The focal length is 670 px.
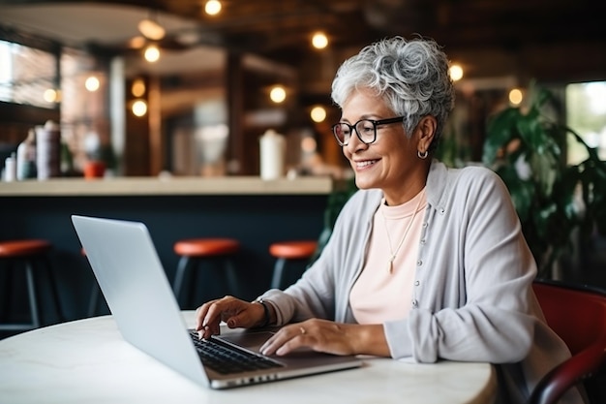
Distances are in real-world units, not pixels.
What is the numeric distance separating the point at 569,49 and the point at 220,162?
16.5 ft

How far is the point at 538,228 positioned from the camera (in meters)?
2.55

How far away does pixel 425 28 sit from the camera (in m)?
7.28

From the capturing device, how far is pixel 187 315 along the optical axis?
5.16 ft

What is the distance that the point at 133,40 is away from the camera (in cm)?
862

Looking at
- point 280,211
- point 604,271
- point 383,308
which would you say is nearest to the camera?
point 383,308

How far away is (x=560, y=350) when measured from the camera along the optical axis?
1320 mm

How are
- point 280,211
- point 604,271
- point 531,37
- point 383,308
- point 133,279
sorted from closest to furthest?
point 133,279
point 383,308
point 280,211
point 604,271
point 531,37

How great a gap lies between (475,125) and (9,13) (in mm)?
5624

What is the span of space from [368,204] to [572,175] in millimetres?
1239

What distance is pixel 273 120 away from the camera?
954 cm

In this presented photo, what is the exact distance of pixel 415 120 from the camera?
1.44m

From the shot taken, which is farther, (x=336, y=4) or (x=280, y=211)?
(x=336, y=4)

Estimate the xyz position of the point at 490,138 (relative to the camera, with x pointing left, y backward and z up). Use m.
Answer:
(-0.75, -2.67, 0.25)

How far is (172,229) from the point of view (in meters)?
3.98

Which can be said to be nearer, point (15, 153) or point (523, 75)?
point (15, 153)

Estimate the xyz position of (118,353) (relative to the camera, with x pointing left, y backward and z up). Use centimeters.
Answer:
(34, -123, -28)

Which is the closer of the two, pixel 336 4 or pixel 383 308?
pixel 383 308

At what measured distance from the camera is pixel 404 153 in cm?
147

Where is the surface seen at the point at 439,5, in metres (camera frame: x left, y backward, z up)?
(-1.42, -6.96, 2.04)

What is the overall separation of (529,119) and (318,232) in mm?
1536

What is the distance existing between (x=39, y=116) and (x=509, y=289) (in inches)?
148

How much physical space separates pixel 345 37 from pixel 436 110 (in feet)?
24.2
